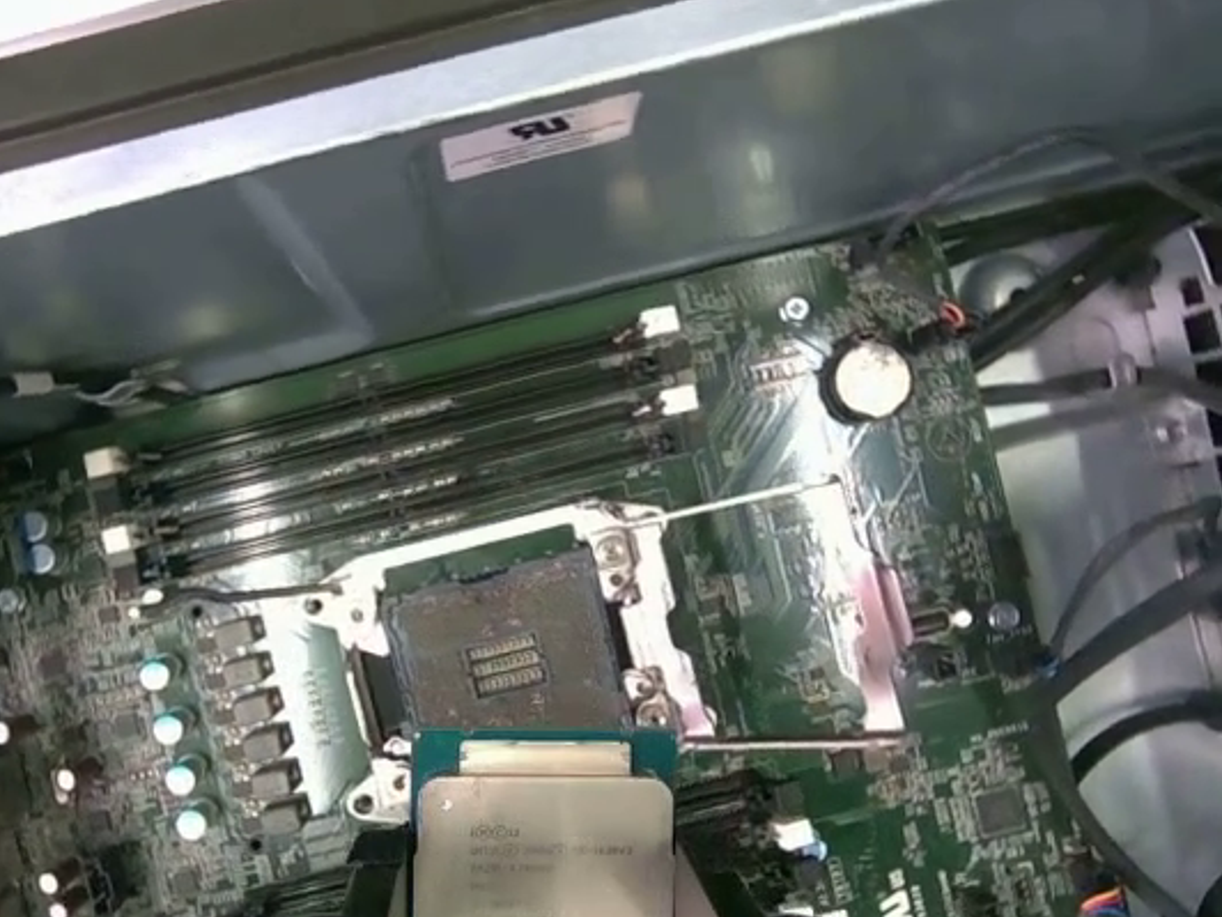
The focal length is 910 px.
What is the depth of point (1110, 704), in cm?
26.3
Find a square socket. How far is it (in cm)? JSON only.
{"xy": [492, 656], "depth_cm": 24.8}
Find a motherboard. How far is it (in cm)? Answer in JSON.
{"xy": [952, 715], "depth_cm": 25.0}
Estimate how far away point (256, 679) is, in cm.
24.6
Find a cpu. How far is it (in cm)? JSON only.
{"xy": [543, 876], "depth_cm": 14.7}
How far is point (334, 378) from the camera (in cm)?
25.1
